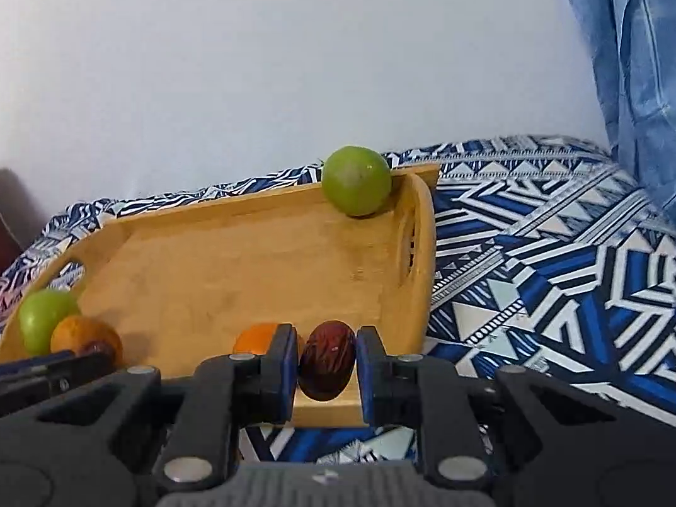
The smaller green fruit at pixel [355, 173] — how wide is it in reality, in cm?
6 cm.
